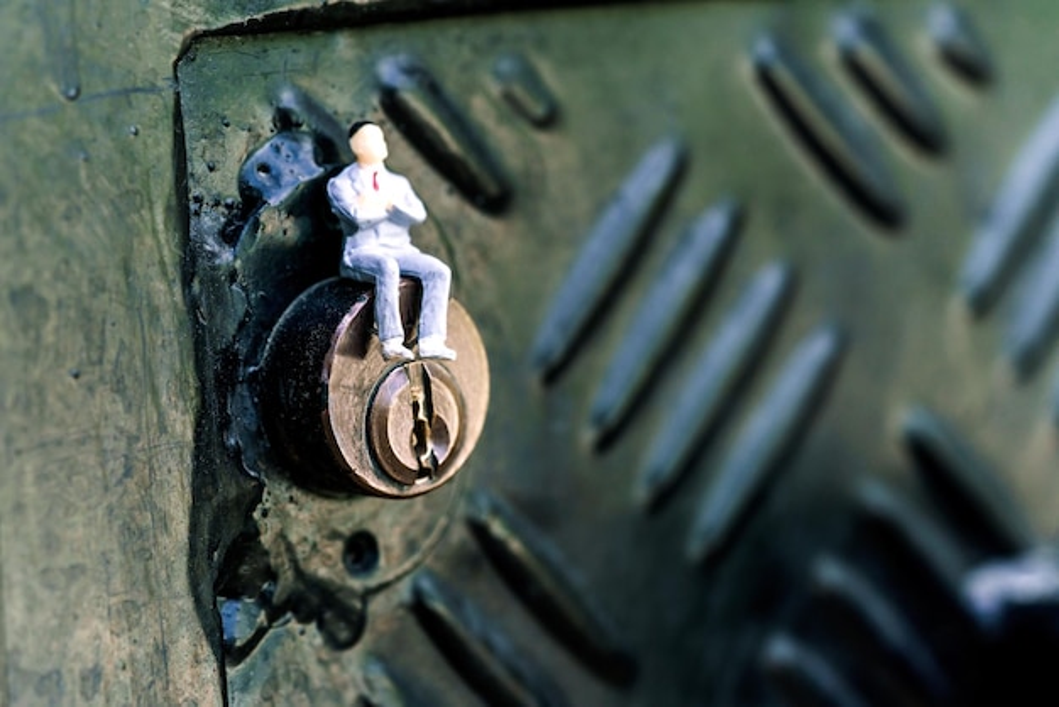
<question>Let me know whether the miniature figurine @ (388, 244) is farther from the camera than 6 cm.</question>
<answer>Yes</answer>
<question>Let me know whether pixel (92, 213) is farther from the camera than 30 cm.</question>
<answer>No</answer>
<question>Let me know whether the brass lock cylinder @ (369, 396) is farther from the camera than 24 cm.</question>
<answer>No</answer>
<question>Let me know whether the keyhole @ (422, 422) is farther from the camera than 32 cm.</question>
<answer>No</answer>
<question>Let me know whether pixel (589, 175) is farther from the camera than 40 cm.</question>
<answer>No</answer>
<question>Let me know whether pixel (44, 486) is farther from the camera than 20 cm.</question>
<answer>No</answer>
